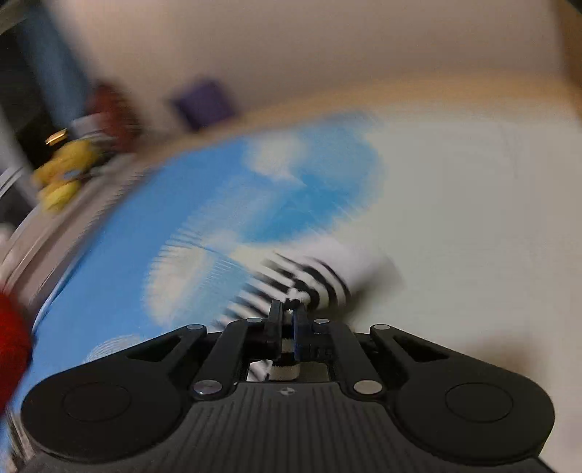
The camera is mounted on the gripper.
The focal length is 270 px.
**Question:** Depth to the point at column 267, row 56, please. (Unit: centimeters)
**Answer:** 84.2cm

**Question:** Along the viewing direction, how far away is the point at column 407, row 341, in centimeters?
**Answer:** 7.9cm

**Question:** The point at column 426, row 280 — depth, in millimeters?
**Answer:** 214mm

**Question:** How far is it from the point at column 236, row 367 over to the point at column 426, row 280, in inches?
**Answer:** 7.9in

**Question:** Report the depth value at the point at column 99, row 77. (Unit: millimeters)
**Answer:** 1022mm

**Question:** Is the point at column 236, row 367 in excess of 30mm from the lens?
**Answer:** Yes

